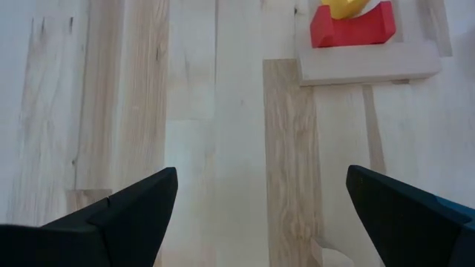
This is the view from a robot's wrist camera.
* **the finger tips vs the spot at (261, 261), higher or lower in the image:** higher
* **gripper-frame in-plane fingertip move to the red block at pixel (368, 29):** right 4.0 in, then up 2.8 in
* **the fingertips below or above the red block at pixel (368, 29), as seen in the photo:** below
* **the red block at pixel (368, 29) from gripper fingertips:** 7.0 in
